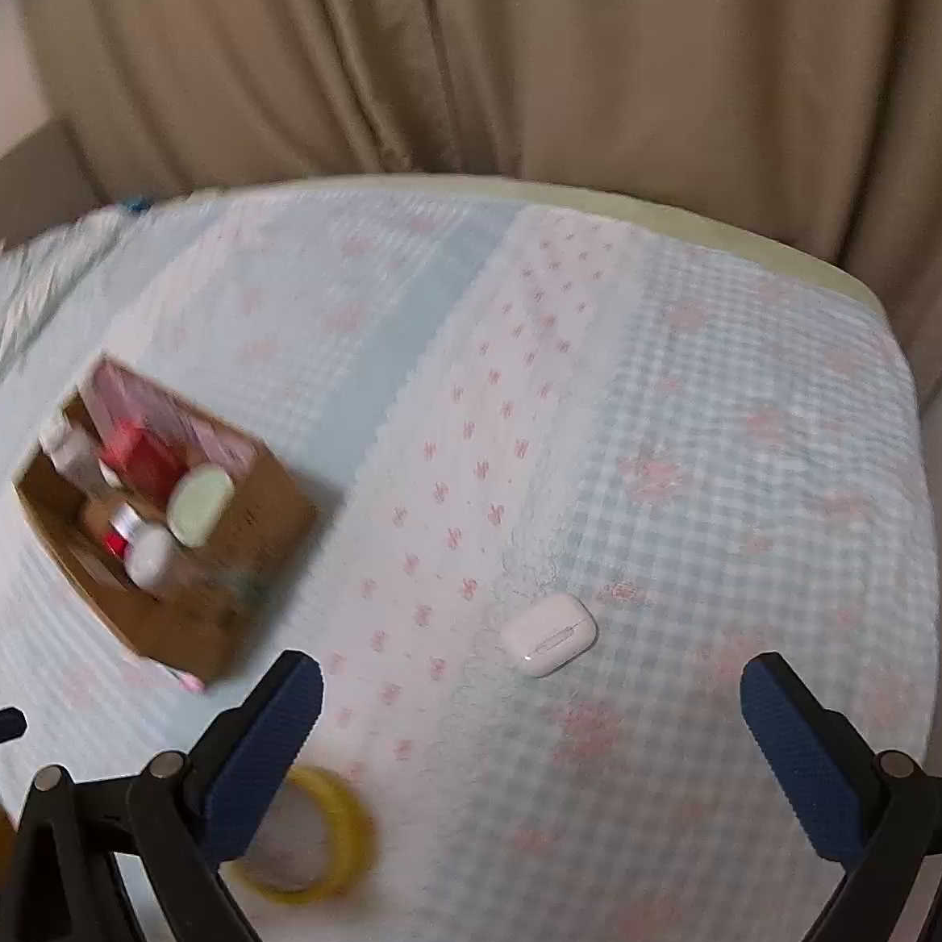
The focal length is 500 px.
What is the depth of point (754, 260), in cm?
51.3
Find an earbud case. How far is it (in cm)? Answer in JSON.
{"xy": [549, 635], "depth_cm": 30.6}
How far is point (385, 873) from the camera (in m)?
0.231
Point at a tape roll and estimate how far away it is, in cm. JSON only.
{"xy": [319, 840], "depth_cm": 22.7}
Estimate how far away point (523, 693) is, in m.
0.293
